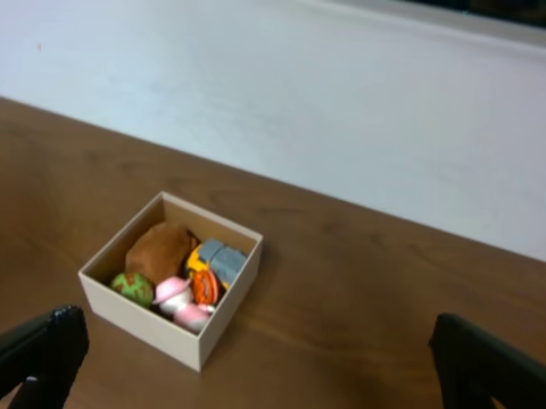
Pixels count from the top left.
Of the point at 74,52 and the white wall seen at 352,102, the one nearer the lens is the white wall seen at 352,102.
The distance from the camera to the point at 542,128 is 587 millimetres.
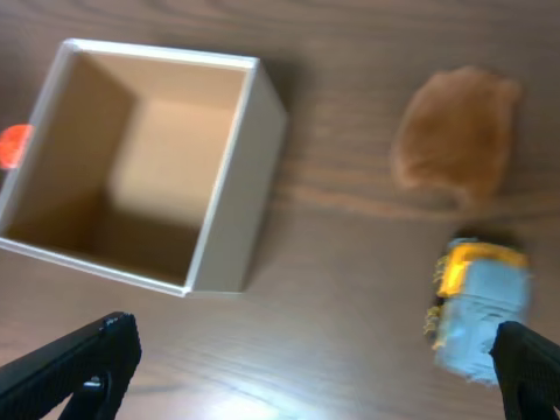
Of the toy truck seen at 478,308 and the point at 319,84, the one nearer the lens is the toy truck seen at 478,308.
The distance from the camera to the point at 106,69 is 385 millimetres.
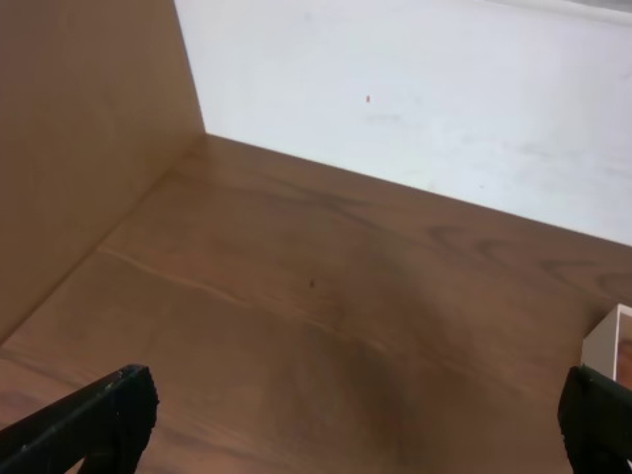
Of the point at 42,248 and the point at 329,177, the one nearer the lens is the point at 42,248.
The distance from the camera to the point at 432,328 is 628 millimetres.
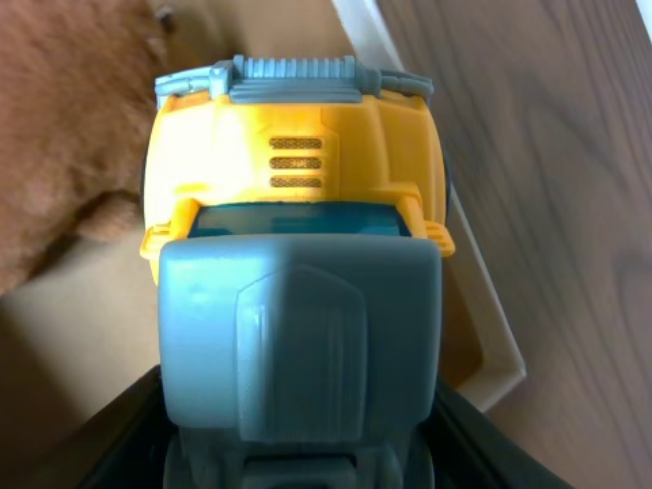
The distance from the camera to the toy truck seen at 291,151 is 76 millimetres.
